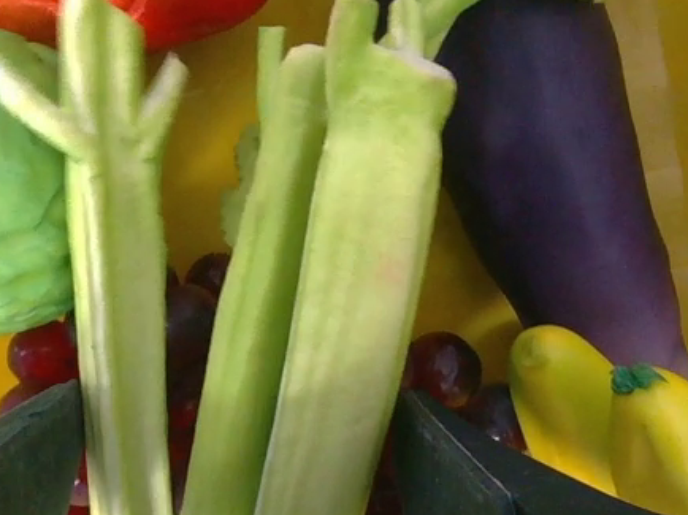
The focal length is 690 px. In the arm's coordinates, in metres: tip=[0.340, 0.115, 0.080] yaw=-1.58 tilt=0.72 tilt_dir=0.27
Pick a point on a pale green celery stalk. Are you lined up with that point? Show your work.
Pale green celery stalk: pixel (105, 125)
Spot straight below the gripper: (237, 403)
Gap right in the image: about -0.025 m
Gap up in the image: about 0.058 m
Image right, in the arm's axes = (cos(yaw), sin(yaw)) = (cos(-1.58), sin(-1.58)) = (-0.009, -1.000)
Image up, in the arm's axes = (-sin(yaw), cos(yaw)) = (1.000, -0.009)
Move = gap right * image right + gap up * image up = -0.025 * (-0.009, -1.000) + 0.058 * (1.000, -0.009) = (0.058, 0.024) m
New position = tip + move = (0.340, 0.115) + (0.058, 0.024) = (0.398, 0.139) m
Length of the move = sqrt(0.058^2 + 0.024^2) = 0.063 m
Lined up (within 0.02 m)? 0.063 >= 0.02, so no
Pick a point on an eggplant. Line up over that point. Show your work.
Eggplant: pixel (544, 168)
Spot straight below the gripper: (237, 403)
Gap right in the image: about 0.064 m
Gap up in the image: about 0.051 m
Image right, in the arm's axes = (cos(yaw), sin(yaw)) = (cos(-1.58), sin(-1.58)) = (-0.009, -1.000)
Image up, in the arm's axes = (-sin(yaw), cos(yaw)) = (1.000, -0.009)
Move = gap right * image right + gap up * image up = 0.064 * (-0.009, -1.000) + 0.051 * (1.000, -0.009) = (0.050, -0.064) m
New position = tip + move = (0.340, 0.115) + (0.050, -0.064) = (0.390, 0.051) m
Length of the move = sqrt(0.050^2 + (-0.064)^2) = 0.081 m
Already lined up (within 0.02 m)? 0.081 >= 0.02, so no
